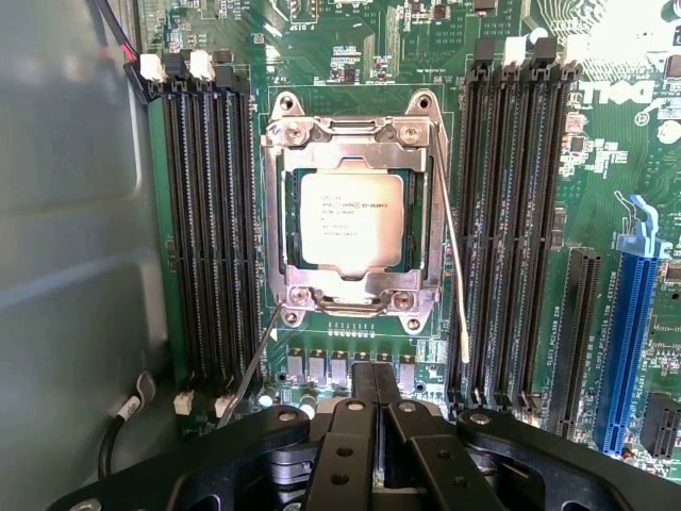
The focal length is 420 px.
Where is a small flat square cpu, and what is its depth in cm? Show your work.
Location: (351, 218)
Edge pixels: (300, 225), (403, 225)
Size in the image = 403 − 300 = 103 px
True size ≈ 4.3 cm
Distance = focal length × true size ÷ size in the image = 420 × 4.3 ÷ 103 = 17.5 cm
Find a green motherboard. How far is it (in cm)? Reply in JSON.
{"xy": [320, 64], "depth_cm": 16.9}
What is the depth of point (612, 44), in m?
0.154
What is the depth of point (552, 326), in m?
0.182
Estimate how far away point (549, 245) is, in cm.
17.2
